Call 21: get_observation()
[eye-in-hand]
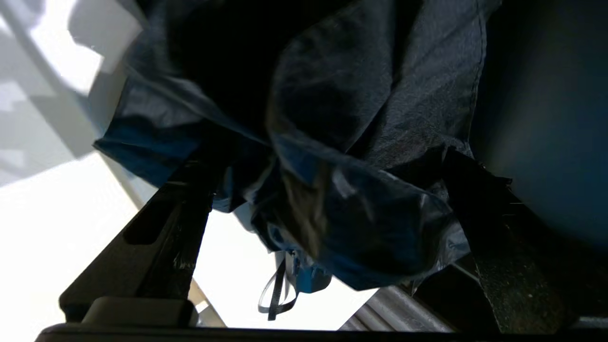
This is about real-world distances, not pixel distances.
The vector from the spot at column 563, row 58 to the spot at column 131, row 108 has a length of 37 cm.
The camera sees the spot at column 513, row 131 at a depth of 36 cm.
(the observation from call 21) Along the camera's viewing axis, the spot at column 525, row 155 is 36 cm out.
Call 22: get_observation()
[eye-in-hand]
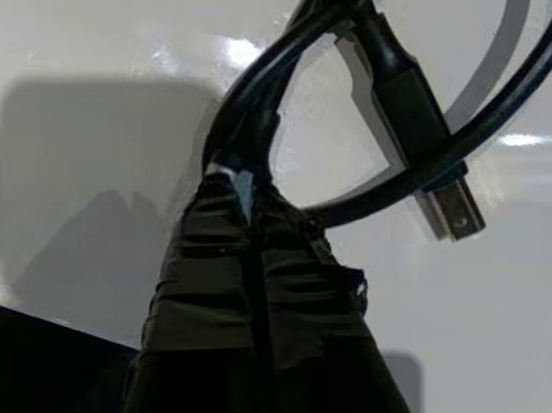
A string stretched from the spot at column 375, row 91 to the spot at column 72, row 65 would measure 6 cm.
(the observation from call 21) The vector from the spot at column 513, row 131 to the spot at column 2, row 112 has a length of 44 cm.
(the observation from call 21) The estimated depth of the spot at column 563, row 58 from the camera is 30 cm.
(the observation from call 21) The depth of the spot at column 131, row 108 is 13 cm.
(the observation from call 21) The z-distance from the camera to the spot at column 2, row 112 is 11 cm.
